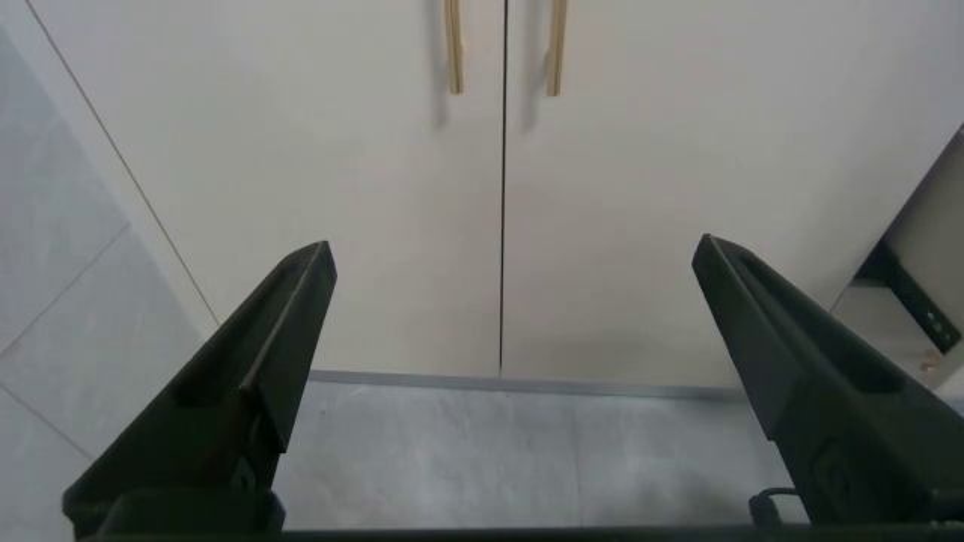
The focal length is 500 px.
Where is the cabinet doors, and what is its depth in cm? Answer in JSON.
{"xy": [634, 196], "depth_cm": 48.1}
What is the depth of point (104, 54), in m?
0.404
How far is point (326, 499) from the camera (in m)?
0.690
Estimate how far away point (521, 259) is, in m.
0.541
